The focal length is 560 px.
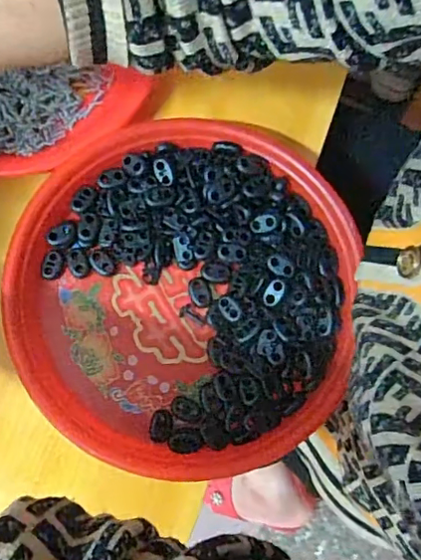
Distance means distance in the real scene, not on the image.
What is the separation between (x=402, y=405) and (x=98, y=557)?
0.421ft

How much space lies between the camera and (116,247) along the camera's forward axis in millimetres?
391

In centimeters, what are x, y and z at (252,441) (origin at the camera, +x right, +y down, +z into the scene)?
(2.7, 10.6, 35.8)

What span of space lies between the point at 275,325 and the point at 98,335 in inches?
4.79

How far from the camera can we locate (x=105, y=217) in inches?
15.42

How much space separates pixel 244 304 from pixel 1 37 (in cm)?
21.2

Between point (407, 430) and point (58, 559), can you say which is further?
point (407, 430)

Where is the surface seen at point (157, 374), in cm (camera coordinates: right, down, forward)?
(-3.7, 6.6, 37.9)

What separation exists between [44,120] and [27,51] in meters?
0.16

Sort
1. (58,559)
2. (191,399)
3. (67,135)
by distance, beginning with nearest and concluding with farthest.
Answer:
(58,559) → (191,399) → (67,135)

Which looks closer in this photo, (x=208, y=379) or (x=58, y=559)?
(x=58, y=559)

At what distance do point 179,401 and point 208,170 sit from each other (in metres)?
0.16

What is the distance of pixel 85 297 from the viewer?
38.6cm

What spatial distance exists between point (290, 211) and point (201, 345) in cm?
11.2

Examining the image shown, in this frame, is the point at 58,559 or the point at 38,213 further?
the point at 38,213

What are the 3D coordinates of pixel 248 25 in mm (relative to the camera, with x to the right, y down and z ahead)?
(15, -100, 233)

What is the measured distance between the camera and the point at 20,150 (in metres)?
0.40

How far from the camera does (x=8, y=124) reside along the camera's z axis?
40.5 centimetres

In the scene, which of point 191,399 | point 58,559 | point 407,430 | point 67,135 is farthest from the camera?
point 67,135

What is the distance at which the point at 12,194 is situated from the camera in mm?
402

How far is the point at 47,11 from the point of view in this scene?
23.8 cm

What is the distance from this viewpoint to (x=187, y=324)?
0.39 m

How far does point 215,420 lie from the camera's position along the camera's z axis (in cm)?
36.7
